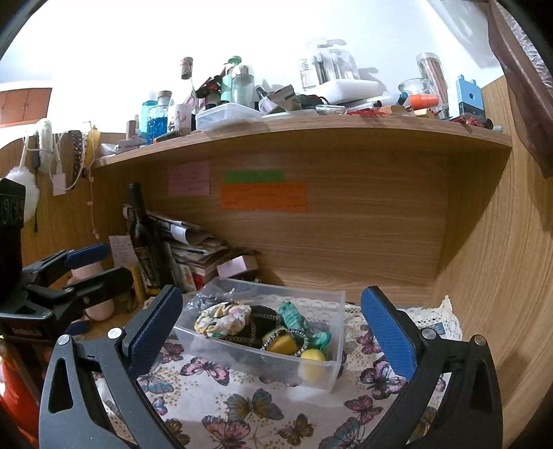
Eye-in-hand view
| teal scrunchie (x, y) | (x=294, y=318) |
